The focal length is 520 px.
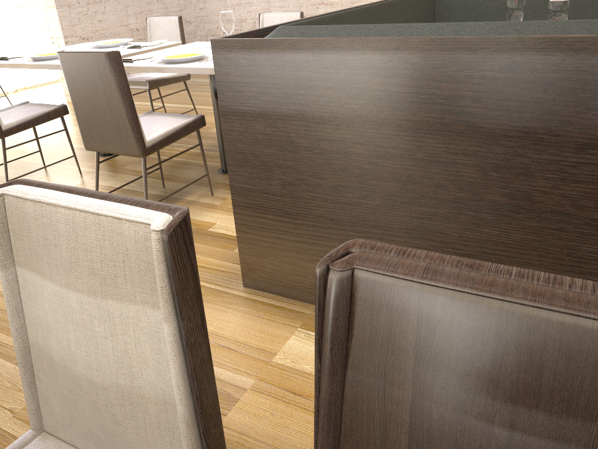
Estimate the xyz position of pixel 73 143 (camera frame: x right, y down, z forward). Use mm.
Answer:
(-1868, -491, 4293)

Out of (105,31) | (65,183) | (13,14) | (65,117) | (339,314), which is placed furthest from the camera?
(13,14)

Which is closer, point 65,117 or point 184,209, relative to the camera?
point 184,209

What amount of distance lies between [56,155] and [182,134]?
1.81m

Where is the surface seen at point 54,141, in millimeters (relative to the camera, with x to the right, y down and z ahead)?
(-2076, -516, 4385)

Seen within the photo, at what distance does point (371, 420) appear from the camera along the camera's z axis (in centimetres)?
55

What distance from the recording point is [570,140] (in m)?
1.33

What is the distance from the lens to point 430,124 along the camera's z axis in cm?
149

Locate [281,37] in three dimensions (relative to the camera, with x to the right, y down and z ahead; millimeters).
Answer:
(-58, -557, 1747)

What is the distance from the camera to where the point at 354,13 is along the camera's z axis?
2317mm

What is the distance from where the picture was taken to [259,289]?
2.10 m

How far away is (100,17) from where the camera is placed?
5.96m

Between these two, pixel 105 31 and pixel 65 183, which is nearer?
pixel 65 183

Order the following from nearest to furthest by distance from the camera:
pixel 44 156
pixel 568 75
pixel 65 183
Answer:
pixel 568 75
pixel 65 183
pixel 44 156

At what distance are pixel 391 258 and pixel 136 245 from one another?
0.33m

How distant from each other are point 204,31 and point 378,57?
6.06 m

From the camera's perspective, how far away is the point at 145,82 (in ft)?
13.1

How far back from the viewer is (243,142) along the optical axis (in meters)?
1.84

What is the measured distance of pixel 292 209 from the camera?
1.85 meters

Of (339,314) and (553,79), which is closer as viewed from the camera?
(339,314)

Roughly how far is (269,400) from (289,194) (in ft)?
2.24

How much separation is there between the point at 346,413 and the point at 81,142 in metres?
4.23

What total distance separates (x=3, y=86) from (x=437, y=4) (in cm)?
566
